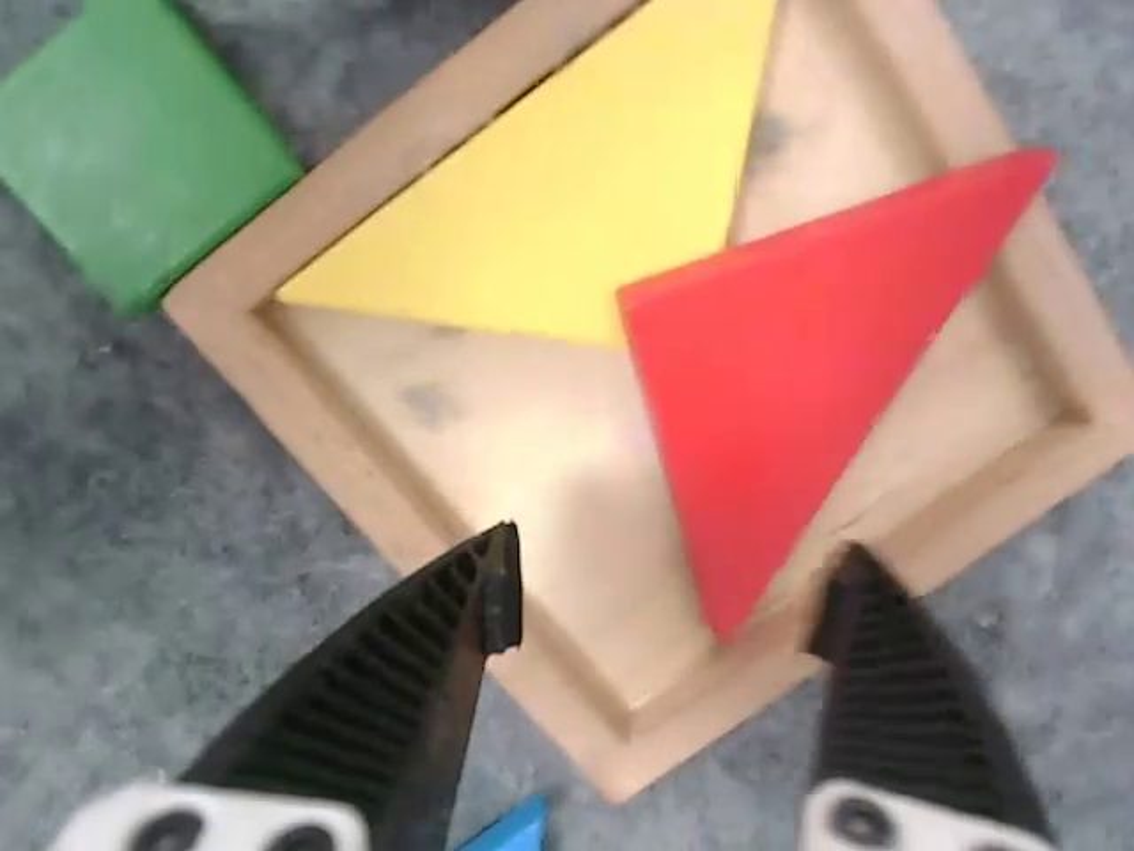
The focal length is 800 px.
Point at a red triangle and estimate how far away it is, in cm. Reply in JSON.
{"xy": [815, 355], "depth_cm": 13.3}
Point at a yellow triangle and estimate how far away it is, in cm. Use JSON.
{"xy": [567, 178], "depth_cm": 12.5}
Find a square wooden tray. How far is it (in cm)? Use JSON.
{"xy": [357, 452], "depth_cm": 13.3}
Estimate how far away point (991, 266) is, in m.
0.139
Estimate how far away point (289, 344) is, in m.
0.132
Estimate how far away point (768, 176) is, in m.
0.135
